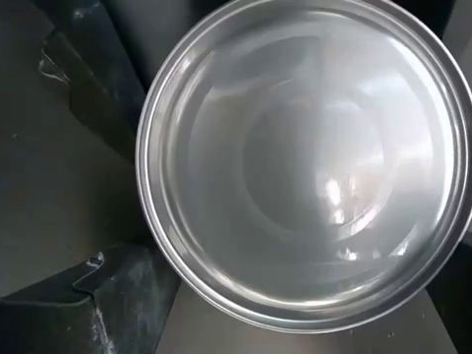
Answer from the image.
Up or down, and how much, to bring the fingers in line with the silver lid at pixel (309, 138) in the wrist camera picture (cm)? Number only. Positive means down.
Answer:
-4
